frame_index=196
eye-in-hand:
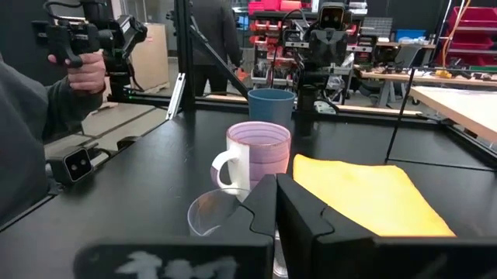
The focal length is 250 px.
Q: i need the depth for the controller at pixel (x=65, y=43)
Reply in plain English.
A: Somewhere near 0.44 m.
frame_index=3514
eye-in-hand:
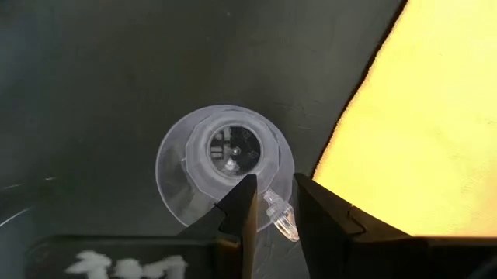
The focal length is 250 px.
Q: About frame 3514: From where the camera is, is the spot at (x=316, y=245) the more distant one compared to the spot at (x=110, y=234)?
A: No
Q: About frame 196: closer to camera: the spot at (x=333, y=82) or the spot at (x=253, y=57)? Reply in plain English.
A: It's the spot at (x=333, y=82).
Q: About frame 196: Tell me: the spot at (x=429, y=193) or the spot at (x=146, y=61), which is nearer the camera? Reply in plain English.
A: The spot at (x=429, y=193), it seems.
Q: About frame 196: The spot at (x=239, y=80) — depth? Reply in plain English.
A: It's 0.73 m away.
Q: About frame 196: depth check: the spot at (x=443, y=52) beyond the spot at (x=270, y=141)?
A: Yes
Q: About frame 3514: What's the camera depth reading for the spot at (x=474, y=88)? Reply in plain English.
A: About 0.20 m from the camera.
